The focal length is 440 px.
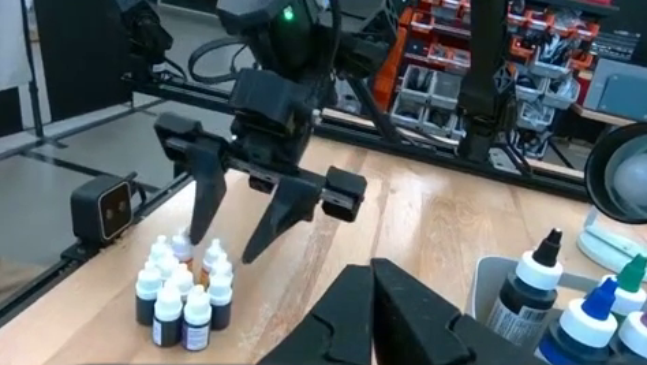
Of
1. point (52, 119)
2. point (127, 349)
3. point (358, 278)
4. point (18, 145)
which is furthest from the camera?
point (52, 119)

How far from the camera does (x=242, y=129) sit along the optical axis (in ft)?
1.20

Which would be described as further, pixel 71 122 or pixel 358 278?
pixel 71 122

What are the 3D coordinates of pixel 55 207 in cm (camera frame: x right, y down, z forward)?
(-112.2, 10.4, 185.1)

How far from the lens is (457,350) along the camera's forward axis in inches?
2.43

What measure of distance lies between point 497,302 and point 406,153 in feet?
1.47

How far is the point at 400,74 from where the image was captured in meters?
2.49

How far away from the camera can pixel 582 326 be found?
253 millimetres

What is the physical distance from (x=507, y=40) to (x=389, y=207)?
1.007 ft

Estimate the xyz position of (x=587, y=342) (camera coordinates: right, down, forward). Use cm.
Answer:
(15.4, 9.3, 25.3)

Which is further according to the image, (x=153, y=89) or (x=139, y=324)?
(x=153, y=89)

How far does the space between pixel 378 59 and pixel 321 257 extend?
0.20 meters

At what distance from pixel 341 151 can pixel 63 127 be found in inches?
94.47

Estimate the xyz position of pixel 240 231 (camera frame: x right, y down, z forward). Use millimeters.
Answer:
(-84, 50, 452)

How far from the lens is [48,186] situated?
6.524 feet

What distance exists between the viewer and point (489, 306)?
1.085ft

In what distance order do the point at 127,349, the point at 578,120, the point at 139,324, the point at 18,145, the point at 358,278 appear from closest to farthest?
the point at 358,278, the point at 127,349, the point at 139,324, the point at 578,120, the point at 18,145

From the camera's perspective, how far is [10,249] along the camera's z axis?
5.095 feet

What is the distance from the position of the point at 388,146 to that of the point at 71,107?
97.71 inches

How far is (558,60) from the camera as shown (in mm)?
2064

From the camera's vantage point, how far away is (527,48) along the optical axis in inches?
81.89

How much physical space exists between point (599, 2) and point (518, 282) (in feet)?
7.04
